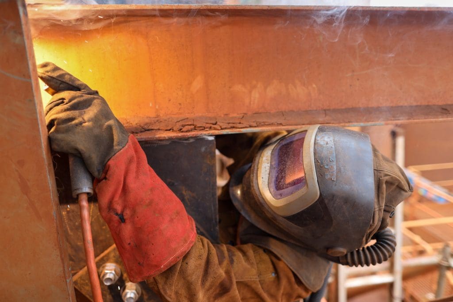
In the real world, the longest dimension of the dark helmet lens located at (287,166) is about 120 millimeters.
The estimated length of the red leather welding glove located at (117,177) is 376 millimeters.
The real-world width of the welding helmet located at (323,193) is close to 224 millimeters.
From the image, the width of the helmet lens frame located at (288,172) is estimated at 157 millimeters.
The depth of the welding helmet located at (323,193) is 747 millimeters.
